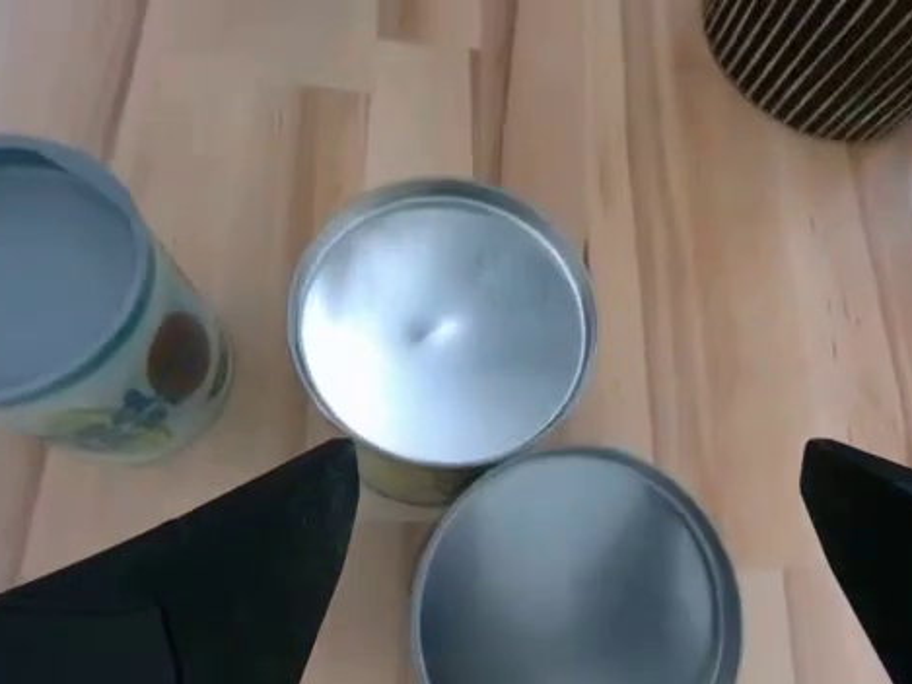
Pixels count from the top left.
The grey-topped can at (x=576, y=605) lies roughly 4.0 centimetres from the fingertips.
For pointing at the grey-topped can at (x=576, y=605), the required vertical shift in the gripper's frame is down.
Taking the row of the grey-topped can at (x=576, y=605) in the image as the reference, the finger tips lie above it.
